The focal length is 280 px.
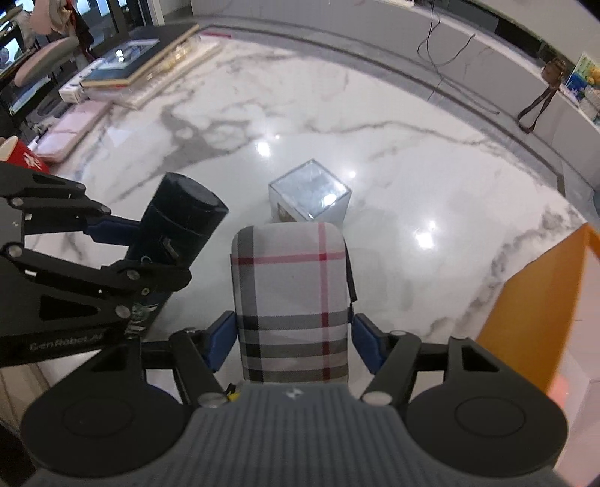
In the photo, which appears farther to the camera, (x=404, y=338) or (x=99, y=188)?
(x=99, y=188)

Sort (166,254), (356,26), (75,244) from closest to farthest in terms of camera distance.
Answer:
(166,254)
(75,244)
(356,26)

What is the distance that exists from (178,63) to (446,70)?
51.38 inches

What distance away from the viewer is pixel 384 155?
0.873 ft

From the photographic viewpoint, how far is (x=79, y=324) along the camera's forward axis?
7.9 cm

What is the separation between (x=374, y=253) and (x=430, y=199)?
0.086 meters

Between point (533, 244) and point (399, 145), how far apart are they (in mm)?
185

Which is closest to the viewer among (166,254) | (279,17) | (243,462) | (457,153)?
(243,462)

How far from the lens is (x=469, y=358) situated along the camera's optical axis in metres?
0.069

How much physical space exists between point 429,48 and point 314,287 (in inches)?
59.01

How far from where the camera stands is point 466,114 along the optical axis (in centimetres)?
95.7

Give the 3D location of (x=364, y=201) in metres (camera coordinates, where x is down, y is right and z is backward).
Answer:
(-0.044, 0.058, -0.240)

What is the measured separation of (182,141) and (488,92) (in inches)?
56.42

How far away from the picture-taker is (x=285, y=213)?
0.666ft

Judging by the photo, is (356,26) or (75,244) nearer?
(75,244)

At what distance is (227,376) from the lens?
0.178 metres

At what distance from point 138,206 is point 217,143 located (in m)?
0.106

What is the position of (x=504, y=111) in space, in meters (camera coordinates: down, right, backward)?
(-0.701, 1.031, -0.987)

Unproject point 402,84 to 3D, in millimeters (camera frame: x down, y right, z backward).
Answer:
(-756, 469, -1036)

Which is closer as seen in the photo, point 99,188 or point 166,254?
point 166,254

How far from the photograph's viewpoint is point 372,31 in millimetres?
1107

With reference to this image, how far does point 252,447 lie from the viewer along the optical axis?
4.0cm

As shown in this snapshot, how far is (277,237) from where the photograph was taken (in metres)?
0.118
